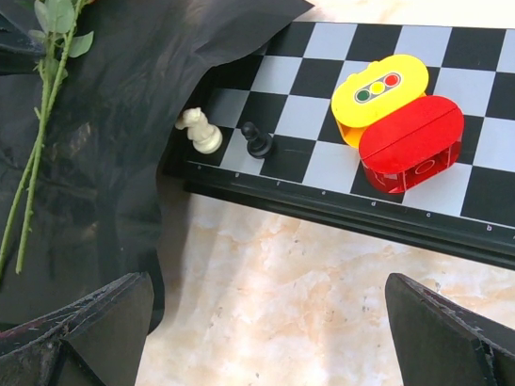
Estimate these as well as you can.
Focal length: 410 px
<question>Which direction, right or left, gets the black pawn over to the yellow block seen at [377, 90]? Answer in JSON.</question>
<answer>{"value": "right"}</answer>
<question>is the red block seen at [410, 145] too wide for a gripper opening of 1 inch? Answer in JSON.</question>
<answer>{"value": true}</answer>
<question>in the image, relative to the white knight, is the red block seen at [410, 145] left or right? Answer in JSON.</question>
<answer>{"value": "right"}</answer>
